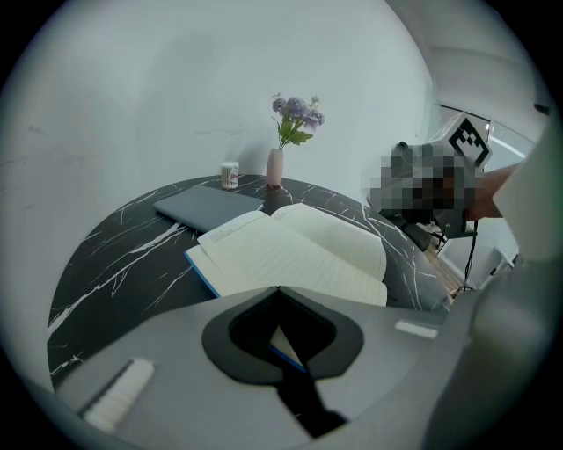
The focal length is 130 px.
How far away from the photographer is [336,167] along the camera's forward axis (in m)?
0.707

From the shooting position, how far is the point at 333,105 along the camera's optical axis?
501mm

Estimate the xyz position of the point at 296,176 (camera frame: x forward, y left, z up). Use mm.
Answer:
(634, -86, 235)

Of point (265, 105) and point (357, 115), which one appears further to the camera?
point (357, 115)

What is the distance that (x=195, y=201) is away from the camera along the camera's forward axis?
0.863 ft

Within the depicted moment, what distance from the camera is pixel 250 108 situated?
0.417 m

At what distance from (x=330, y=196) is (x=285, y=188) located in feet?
0.545

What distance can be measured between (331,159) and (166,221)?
0.762 metres

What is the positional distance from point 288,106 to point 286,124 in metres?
0.051

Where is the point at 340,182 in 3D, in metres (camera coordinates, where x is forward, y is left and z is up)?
(0.789, -0.400, 0.265)

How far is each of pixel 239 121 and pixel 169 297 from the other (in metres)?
0.580

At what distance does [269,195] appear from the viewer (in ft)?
1.257

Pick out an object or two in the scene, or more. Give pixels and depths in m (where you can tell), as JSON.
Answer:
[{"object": "round black marble table", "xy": [124, 264]}, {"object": "notebook", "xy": [290, 250]}, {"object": "small jar", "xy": [230, 175], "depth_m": 0.365}]

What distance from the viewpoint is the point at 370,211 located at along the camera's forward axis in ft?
1.323

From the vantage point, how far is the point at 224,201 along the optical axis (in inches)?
11.01

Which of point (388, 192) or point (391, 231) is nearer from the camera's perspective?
point (388, 192)

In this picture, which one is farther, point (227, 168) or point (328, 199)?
point (328, 199)

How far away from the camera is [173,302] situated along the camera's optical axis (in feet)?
0.353
